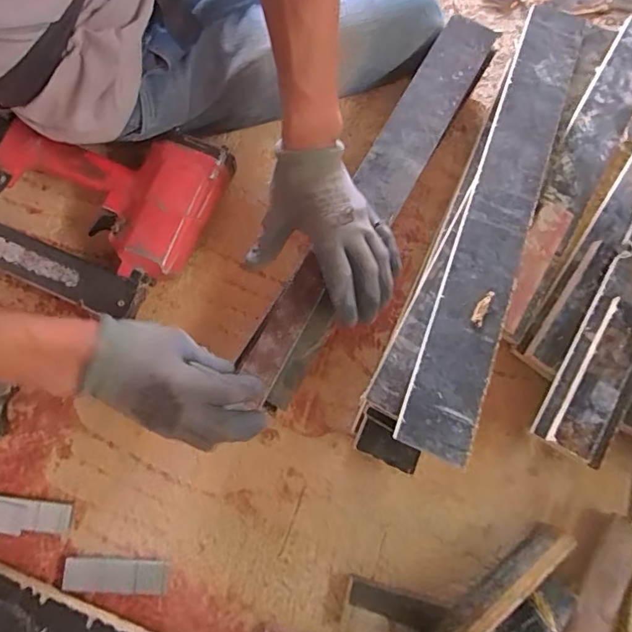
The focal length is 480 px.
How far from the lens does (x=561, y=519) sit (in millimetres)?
552

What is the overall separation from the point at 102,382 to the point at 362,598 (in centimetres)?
33.6

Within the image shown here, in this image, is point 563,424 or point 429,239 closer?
point 563,424

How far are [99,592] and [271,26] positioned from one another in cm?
55.8

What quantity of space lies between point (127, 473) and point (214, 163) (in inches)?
13.25

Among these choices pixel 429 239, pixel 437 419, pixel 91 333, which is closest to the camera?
pixel 91 333

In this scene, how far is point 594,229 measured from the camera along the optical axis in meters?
0.594

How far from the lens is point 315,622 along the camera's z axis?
1.716 ft

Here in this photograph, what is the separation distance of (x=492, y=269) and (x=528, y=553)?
273 millimetres

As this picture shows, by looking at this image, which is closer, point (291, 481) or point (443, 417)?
point (443, 417)

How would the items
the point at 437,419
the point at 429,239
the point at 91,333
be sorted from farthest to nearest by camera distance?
the point at 429,239 > the point at 437,419 > the point at 91,333

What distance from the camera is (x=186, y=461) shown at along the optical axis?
0.523 metres

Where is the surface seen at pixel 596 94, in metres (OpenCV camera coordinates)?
(0.369, -0.299, 0.620)

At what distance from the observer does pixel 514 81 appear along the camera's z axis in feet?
1.697

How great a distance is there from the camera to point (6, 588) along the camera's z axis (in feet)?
1.595

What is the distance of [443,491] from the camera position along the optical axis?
548mm

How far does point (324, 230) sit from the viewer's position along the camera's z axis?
42.9cm

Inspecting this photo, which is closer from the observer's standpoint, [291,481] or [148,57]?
[148,57]

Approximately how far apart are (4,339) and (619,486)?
60.8 cm

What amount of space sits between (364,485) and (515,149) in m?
0.389

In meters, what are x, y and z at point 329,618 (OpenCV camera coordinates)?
(0.009, 0.285, 0.526)

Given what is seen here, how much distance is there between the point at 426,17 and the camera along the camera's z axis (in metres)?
0.549

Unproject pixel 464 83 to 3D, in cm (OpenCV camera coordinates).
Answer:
(17.8, -28.5, 55.1)
